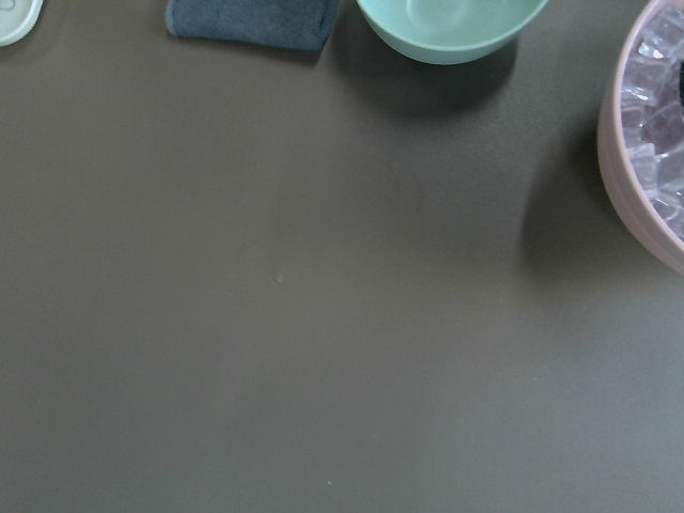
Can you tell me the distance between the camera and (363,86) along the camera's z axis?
0.365 meters

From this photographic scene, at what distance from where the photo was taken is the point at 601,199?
33.8 centimetres

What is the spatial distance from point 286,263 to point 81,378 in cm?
17.0

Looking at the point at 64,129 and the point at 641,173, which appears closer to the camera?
the point at 641,173

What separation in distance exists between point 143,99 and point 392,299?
244mm

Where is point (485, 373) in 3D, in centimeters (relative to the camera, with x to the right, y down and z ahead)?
(9.5, 7.9, 33.1)

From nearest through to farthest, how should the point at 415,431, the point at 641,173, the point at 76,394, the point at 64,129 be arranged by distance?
the point at 641,173 < the point at 415,431 < the point at 76,394 < the point at 64,129

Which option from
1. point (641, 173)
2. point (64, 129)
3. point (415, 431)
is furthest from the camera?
point (64, 129)

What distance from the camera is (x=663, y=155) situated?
0.926 feet

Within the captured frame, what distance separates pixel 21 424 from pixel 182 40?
31.1cm

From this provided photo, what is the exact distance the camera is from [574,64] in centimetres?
35.2

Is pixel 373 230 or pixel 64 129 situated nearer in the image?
pixel 373 230

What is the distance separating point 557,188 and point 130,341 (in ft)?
1.051

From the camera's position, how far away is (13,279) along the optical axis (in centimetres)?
37.1

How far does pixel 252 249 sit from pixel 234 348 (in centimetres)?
7.2

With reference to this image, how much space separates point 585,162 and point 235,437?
30.7cm

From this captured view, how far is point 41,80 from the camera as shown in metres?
0.392

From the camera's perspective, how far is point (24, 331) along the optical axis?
36.5cm

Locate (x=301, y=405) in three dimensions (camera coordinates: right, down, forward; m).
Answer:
(-0.028, 0.104, 0.339)

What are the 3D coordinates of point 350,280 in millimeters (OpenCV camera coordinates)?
(5, 18, 348)

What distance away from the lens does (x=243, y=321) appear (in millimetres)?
351

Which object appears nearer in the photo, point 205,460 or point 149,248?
point 205,460

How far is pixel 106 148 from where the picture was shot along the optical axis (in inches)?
14.90
